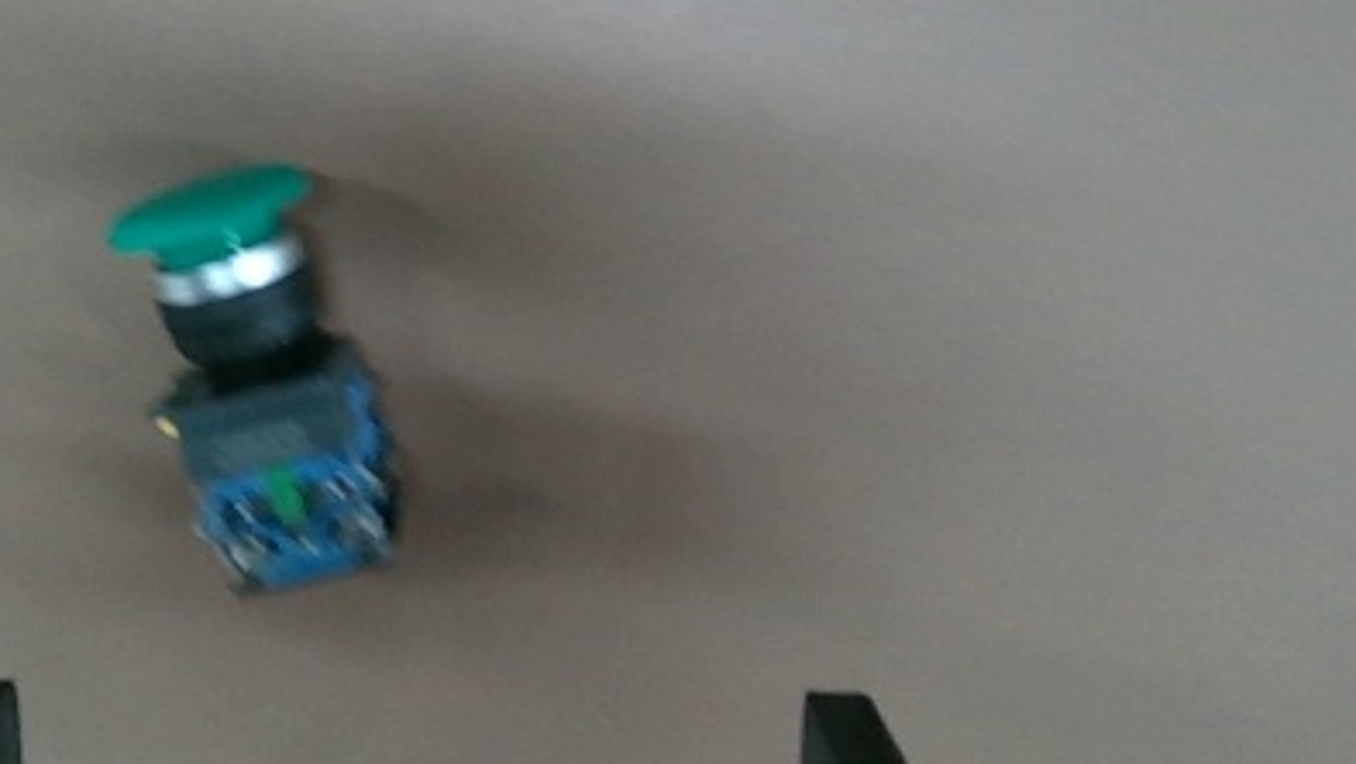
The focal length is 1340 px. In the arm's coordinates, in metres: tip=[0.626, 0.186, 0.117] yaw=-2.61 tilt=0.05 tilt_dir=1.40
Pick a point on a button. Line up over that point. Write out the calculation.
Button: at (256, 390)
Where the gripper would land: (471, 433)
Error right in the image ≈ -0.038 m
Error up in the image ≈ 0.019 m
Image right, in the arm's axes = (cos(yaw), sin(yaw)) = (cos(-2.61), sin(-2.61)) = (-0.862, -0.507)
Image up, in the arm's axes = (-sin(yaw), cos(yaw)) = (0.507, -0.862)
Move = error right × image right + error up × image up = -0.038 × (-0.862, -0.507) + 0.019 × (0.507, -0.862) = (0.042, 0.003) m
Target = tip + move = (0.626, 0.186) + (0.042, 0.003) = (0.668, 0.189) m
Distance to move = √(0.042² + 0.003²) = 0.042 m
Lined up already (within 0.02 m)? 0.042 ≥ 0.02, so no
